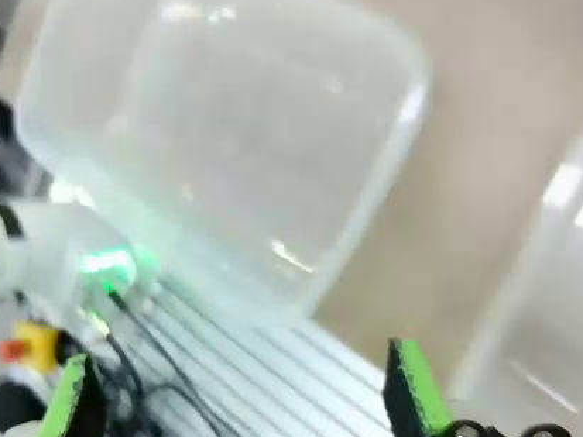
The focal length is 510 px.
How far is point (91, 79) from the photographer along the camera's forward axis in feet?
1.663

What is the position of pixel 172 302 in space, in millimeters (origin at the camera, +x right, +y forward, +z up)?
(-155, 655, -110)

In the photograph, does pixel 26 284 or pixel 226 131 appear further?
pixel 26 284

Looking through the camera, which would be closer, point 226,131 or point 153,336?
point 226,131

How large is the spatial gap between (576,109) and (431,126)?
0.362 ft

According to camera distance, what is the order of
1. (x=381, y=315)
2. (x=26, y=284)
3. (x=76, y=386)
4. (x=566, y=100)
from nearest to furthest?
(x=76, y=386) < (x=566, y=100) < (x=381, y=315) < (x=26, y=284)

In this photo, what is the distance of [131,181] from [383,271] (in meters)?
0.265

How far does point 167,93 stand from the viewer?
474 millimetres

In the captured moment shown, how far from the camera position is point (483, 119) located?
351mm

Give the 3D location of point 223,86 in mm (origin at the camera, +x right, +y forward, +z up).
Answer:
(-59, 445, 118)

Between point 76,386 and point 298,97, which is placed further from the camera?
point 298,97

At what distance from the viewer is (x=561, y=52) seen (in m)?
0.323

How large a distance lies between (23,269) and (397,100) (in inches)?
17.45

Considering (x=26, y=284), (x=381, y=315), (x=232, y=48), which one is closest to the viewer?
(x=381, y=315)

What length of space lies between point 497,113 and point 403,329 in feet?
0.572

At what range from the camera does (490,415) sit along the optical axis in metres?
0.348

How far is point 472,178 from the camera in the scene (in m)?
0.356

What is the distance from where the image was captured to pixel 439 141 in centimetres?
36.6

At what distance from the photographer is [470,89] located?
354 mm

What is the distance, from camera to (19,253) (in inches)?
20.51

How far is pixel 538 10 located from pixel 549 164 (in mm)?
113

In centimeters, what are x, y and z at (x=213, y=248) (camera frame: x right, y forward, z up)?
(-6.9, 45.3, -2.7)

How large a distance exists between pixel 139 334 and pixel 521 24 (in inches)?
23.26
